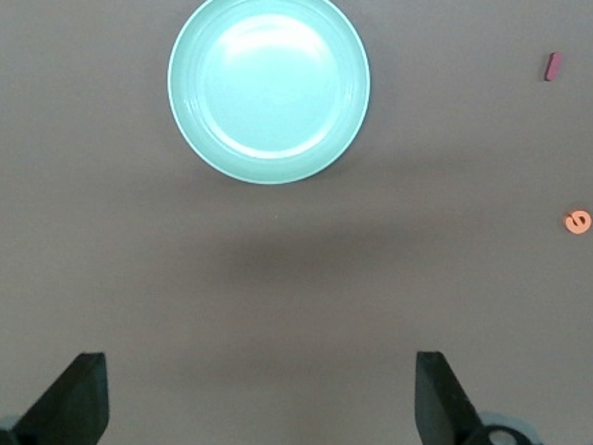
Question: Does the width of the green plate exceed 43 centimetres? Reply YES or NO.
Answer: NO

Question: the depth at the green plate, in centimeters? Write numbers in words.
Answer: fifty-three centimetres

